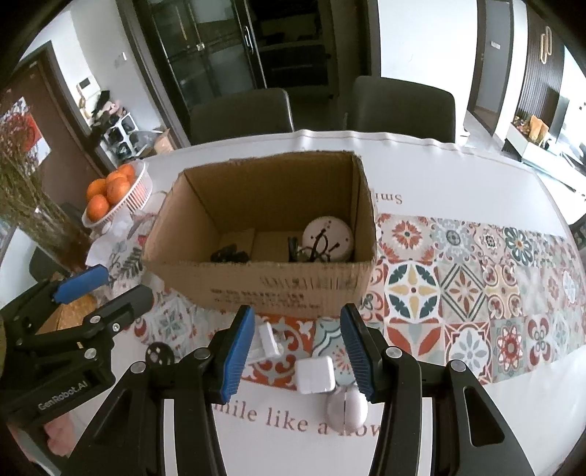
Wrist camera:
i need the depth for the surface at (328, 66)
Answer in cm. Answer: 111.9 cm
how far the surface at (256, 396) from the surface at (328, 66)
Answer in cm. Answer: 169.1 cm
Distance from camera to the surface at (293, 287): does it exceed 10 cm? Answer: yep
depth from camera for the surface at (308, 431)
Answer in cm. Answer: 21.4 cm
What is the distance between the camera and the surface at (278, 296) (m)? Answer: 0.226 m
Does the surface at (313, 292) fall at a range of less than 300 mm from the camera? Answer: yep
